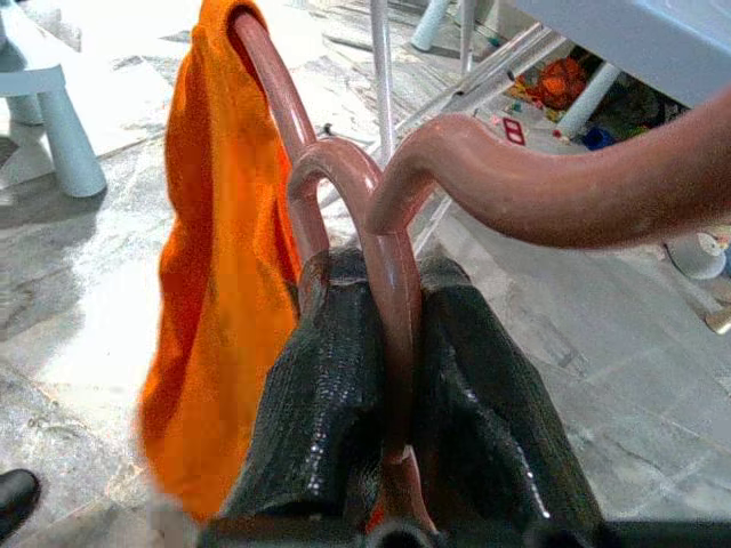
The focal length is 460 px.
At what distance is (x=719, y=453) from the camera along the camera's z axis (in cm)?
100.0

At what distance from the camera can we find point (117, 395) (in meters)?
0.73

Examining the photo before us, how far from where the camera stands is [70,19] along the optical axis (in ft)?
3.93

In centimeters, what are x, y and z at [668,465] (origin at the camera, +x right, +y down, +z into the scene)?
(62.8, 40.4, 94.5)

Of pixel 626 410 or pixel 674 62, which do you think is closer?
pixel 674 62

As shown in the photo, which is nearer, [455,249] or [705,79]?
[705,79]

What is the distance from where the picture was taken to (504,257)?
1.17 metres

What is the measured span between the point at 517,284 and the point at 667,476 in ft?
1.61

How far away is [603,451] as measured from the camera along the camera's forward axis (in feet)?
3.02

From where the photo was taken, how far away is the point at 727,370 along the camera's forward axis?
3.827 feet

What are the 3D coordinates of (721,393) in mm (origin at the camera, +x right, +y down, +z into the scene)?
(867, 302, 1114)

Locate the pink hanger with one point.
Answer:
(391, 274)

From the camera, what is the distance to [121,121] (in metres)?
1.06

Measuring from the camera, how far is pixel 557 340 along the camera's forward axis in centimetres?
105.4

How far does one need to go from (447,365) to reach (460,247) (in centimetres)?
110.7

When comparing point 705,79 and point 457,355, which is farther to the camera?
point 705,79

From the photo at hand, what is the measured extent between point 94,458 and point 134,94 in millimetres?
844

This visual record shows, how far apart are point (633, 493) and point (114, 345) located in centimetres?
99.4
